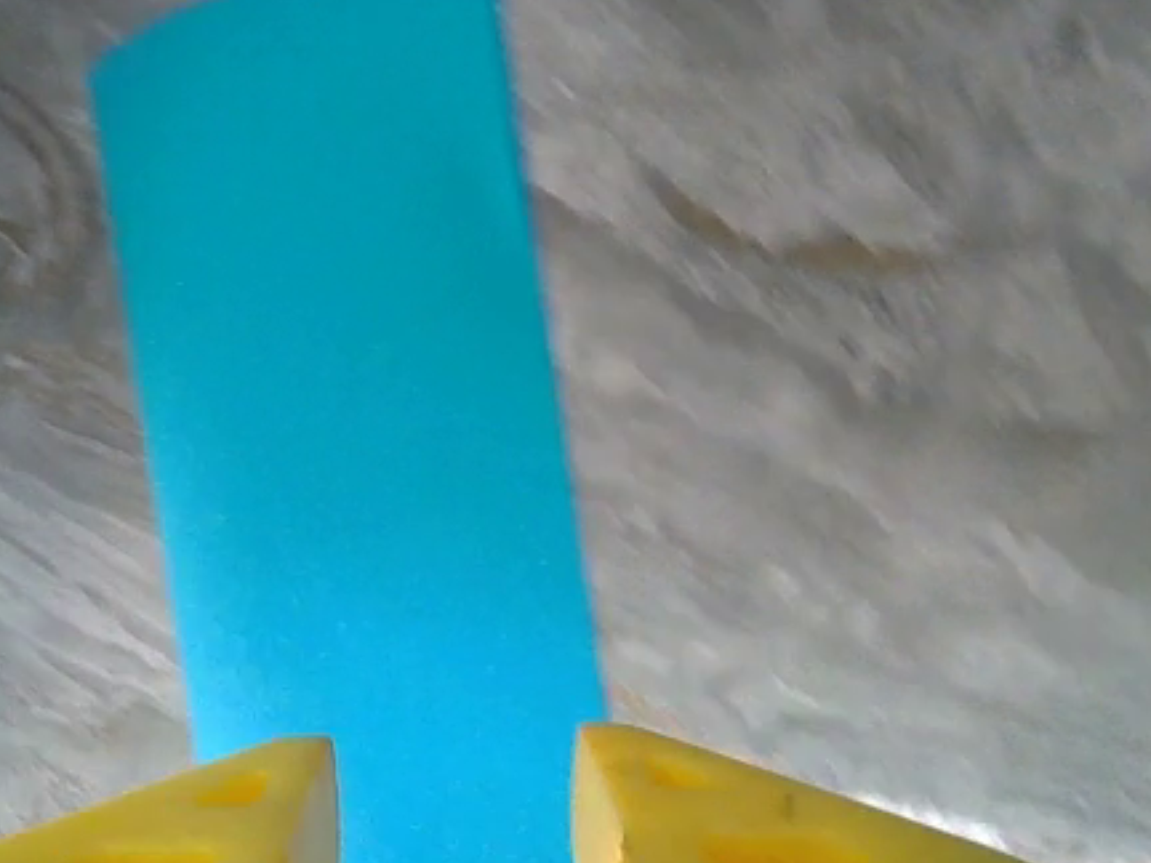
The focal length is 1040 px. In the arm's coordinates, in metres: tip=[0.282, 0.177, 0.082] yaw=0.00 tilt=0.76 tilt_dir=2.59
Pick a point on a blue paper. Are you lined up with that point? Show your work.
Blue paper: pixel (321, 219)
Spot straight below the gripper: (751, 610)
Offset right in the image ~ -0.078 m
Offset up in the image ~ 0.060 m
Image right, in the arm's axes = (cos(yaw), sin(yaw)) = (cos(0.00), sin(0.00)) = (1.000, 0.000)
Image up, in the arm's axes = (-sin(yaw), cos(yaw)) = (0.000, 1.000)
Move = offset right * image right + offset up * image up = -0.078 * (1.000, 0.000) + 0.060 * (0.000, 1.000) = (-0.078, 0.060) m
Goal = tip + move = (0.282, 0.177) + (-0.078, 0.060) = (0.204, 0.237) m
Length of the move = sqrt((-0.078)**2 + 0.060**2) = 0.098 m
Lined up (within 0.02 m)? 0.098 >= 0.02, so no
